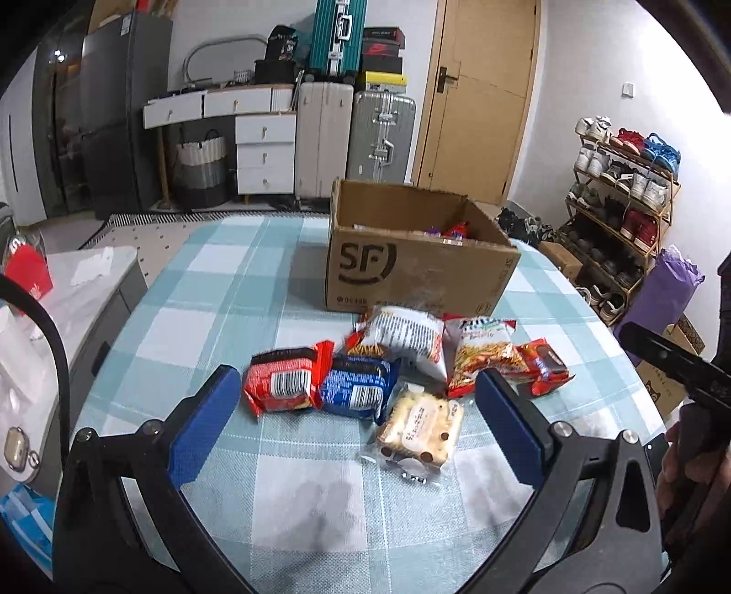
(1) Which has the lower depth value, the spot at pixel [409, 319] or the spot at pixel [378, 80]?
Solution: spot at pixel [409, 319]
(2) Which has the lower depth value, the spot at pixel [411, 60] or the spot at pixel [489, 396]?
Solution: spot at pixel [489, 396]
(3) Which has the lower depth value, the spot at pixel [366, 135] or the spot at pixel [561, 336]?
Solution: spot at pixel [561, 336]
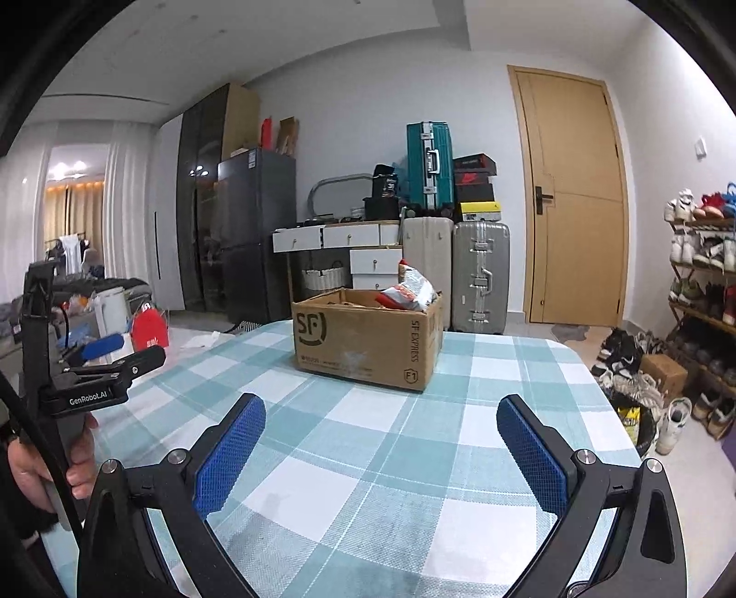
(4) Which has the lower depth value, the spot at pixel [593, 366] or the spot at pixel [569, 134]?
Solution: spot at pixel [593, 366]
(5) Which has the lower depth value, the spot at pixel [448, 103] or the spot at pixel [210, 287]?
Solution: spot at pixel [448, 103]
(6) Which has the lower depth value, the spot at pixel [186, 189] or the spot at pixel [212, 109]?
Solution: spot at pixel [212, 109]
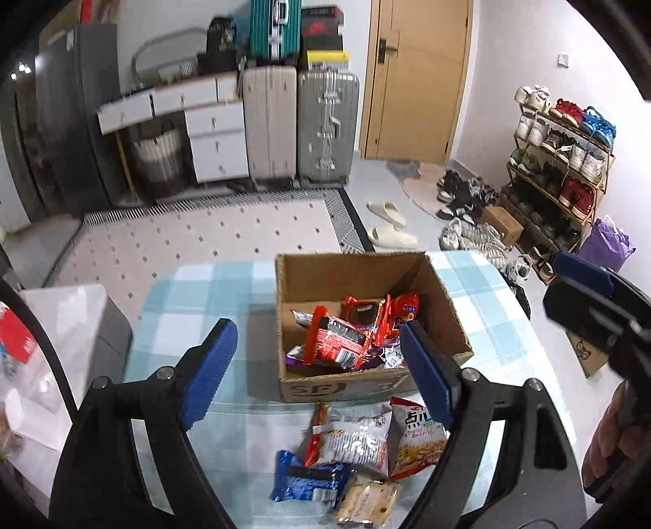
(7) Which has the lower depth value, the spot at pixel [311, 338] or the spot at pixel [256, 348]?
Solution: spot at pixel [311, 338]
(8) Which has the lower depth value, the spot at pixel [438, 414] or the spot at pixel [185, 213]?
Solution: spot at pixel [438, 414]
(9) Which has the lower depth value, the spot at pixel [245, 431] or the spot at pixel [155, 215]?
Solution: spot at pixel [245, 431]
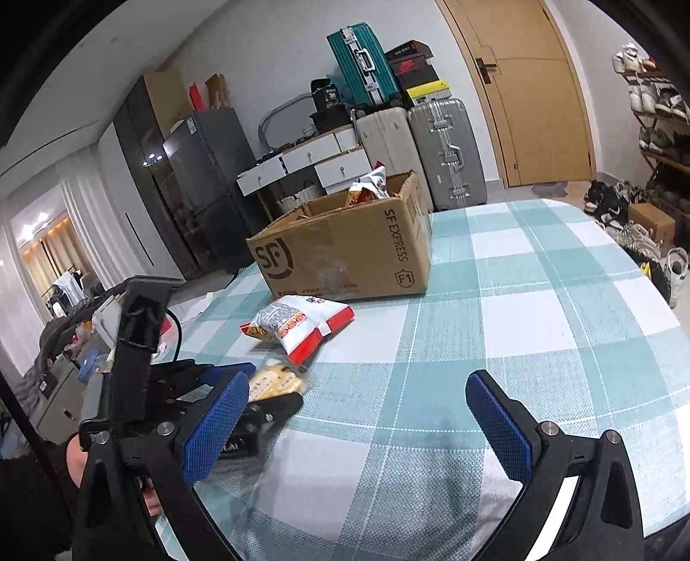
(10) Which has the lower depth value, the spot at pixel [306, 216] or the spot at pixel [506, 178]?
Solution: spot at pixel [306, 216]
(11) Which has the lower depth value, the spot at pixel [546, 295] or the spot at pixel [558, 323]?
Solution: spot at pixel [558, 323]
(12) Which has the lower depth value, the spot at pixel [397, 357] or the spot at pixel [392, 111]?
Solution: spot at pixel [397, 357]
